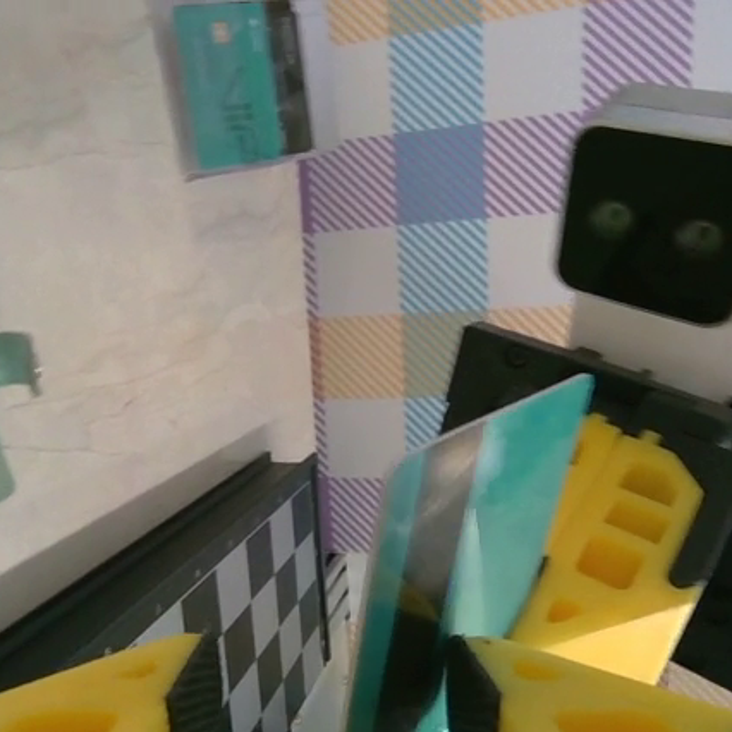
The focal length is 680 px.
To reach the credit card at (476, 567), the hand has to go right.
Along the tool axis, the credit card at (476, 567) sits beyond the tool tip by 0.3 inches.
